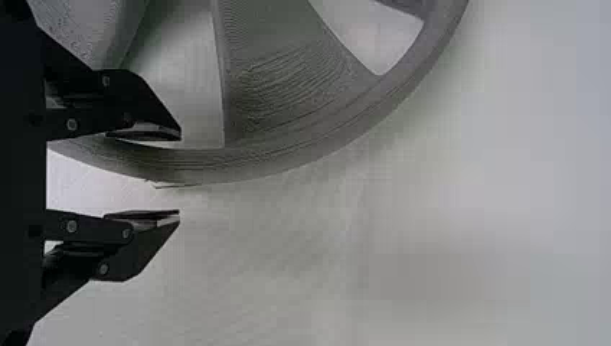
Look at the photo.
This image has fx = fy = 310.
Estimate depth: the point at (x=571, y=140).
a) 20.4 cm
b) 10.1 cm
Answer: a
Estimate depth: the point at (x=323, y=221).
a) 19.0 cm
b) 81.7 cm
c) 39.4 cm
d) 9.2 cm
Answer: a
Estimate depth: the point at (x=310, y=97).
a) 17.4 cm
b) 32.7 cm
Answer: a
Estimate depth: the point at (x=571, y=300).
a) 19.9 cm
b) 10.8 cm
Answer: a
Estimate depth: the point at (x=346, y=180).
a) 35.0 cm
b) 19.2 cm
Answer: b
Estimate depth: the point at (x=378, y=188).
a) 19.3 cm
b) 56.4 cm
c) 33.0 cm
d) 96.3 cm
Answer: a
